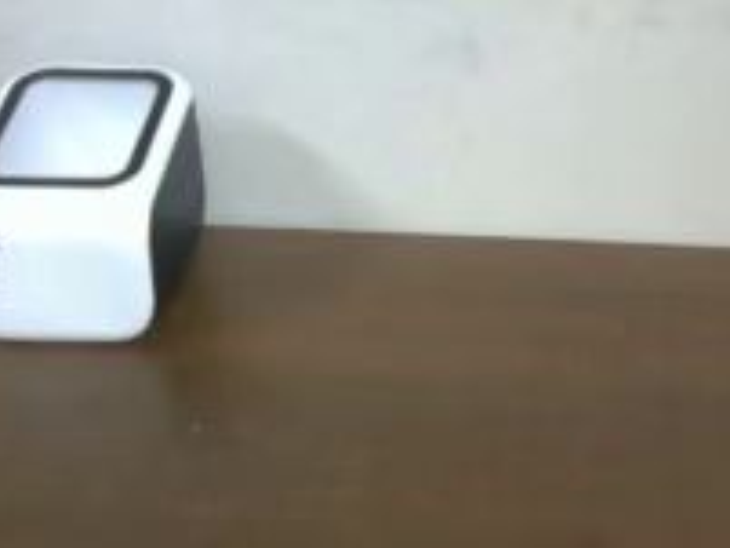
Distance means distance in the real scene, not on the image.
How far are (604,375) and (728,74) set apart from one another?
0.18m

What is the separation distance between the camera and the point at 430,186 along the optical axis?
63.6 cm

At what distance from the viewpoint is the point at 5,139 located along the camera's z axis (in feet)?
1.88

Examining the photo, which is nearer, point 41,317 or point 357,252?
point 41,317

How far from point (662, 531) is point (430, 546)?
0.08 meters

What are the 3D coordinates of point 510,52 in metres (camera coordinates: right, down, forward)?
(0.074, -0.110, 0.597)

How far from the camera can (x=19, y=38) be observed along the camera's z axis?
653mm

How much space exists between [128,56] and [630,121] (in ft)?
0.84

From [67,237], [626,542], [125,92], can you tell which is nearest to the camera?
[626,542]

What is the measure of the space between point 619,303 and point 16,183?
27.0 cm

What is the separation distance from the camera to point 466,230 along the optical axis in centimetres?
64.1

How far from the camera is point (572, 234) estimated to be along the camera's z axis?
62.9 centimetres

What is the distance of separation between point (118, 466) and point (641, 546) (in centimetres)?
19.6

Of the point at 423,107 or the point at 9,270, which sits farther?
the point at 423,107

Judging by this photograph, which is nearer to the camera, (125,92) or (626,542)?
(626,542)

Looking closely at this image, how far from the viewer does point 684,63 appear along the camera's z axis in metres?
0.58

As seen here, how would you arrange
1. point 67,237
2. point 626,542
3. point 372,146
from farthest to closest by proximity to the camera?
point 372,146 → point 67,237 → point 626,542

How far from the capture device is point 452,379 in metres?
0.50

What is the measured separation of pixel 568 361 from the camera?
0.51 meters

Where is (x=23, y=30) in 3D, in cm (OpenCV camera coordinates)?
(-16.4, -12.0, 65.0)

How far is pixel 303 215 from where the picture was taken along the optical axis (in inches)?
25.97

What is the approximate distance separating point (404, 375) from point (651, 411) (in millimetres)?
107

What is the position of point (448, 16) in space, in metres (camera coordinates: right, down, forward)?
(0.044, -0.126, 0.596)
